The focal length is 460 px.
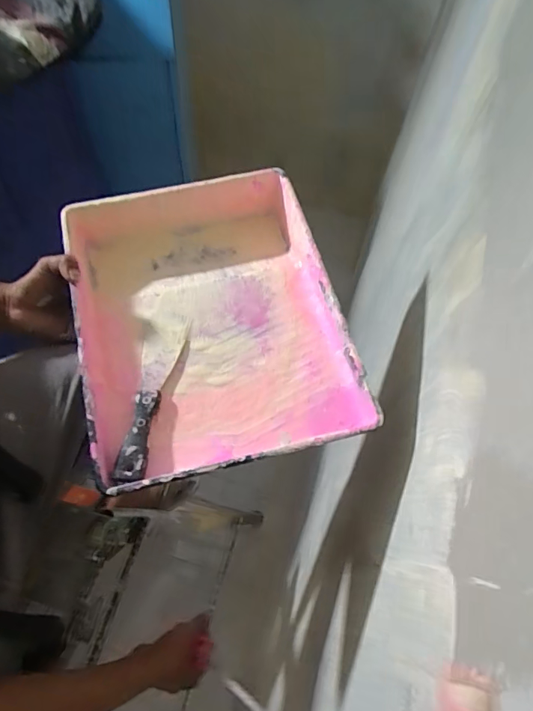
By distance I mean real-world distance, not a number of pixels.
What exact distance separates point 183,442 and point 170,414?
34 millimetres

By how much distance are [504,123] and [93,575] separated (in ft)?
4.21

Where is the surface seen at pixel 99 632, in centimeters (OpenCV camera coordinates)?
(-20.7, 34.4, 57.2)

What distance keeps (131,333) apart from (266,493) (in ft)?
6.08

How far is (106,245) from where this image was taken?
603mm

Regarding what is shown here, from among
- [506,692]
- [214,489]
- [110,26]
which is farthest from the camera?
[214,489]

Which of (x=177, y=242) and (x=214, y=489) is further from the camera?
(x=214, y=489)

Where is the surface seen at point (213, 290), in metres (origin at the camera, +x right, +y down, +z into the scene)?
(-0.065, -0.079, 0.563)

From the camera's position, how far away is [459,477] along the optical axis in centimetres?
33.0

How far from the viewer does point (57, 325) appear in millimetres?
515

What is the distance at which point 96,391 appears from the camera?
47.3cm

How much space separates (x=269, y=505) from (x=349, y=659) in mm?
1805

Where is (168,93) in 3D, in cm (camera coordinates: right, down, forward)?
(-29.5, -78.7, 137.8)

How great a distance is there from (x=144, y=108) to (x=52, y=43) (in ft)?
1.55

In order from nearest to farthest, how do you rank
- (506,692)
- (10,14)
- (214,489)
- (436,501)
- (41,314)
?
(506,692), (436,501), (41,314), (10,14), (214,489)

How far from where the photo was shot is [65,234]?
537mm

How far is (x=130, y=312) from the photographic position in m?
0.54

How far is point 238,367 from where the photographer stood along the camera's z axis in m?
0.51

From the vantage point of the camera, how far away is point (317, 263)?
0.54 meters

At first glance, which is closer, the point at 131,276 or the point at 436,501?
the point at 436,501

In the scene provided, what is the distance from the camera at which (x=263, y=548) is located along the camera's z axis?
2.19 m

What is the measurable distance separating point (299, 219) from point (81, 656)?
0.58 m
